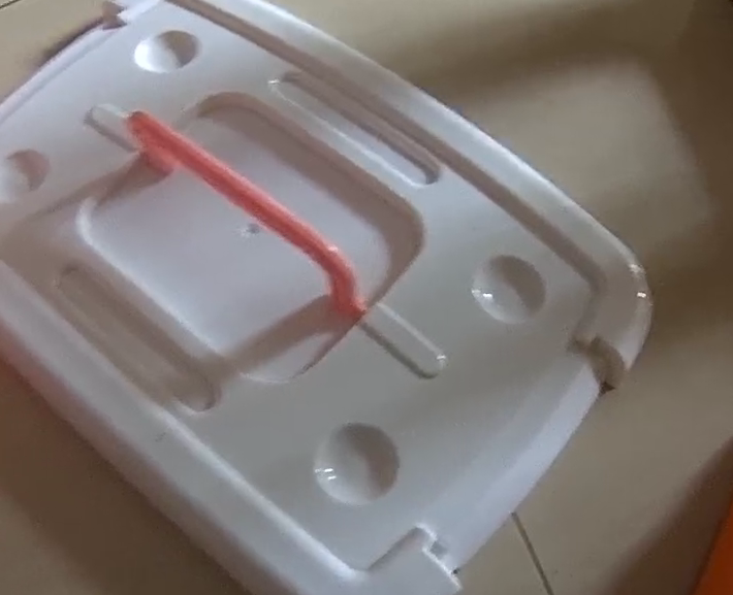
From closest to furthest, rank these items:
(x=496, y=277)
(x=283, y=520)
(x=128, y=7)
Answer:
(x=283, y=520)
(x=496, y=277)
(x=128, y=7)

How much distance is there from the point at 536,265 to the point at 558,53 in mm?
142

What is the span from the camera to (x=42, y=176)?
294 mm

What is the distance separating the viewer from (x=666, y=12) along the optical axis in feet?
1.31

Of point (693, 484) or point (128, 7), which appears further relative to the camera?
point (128, 7)

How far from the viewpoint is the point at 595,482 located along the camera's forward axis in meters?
0.27

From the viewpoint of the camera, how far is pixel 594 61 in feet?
1.22

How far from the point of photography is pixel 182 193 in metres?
0.30

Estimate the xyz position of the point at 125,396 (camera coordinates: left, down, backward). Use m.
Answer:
(0.082, 0.033, -0.253)

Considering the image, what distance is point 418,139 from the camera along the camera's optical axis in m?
0.31

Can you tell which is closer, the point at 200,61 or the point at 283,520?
the point at 283,520

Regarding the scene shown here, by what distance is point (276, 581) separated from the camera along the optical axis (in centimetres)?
23.2

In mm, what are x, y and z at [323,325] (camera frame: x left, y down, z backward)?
(15, 10, -276)

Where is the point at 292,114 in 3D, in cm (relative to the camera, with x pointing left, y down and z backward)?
(2.8, -7.6, -31.5)

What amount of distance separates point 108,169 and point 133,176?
11 mm

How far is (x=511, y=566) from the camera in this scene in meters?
0.26

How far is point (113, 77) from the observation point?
0.32 metres

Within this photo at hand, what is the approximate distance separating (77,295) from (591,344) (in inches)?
7.50

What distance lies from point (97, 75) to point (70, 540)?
7.93 inches

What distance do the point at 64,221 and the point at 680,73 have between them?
0.31 metres

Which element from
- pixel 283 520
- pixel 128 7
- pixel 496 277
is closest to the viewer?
pixel 283 520

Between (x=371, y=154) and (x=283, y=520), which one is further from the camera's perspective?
(x=371, y=154)
